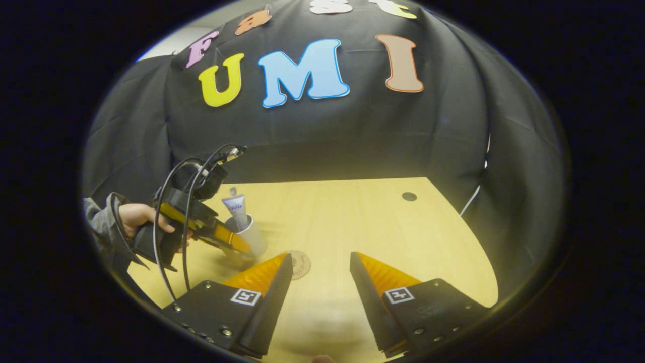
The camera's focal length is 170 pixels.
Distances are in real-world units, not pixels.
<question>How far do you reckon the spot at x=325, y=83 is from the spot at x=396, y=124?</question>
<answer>About 290 mm</answer>
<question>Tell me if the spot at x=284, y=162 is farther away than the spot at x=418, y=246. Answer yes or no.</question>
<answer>Yes</answer>
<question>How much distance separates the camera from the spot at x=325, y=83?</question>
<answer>About 445 mm</answer>
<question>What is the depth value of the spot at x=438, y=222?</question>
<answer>About 338 mm</answer>
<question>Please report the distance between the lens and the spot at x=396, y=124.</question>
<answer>About 486 mm</answer>
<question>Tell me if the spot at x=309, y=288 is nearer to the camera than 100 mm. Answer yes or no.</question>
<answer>No</answer>
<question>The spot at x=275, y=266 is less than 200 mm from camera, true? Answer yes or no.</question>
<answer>Yes</answer>
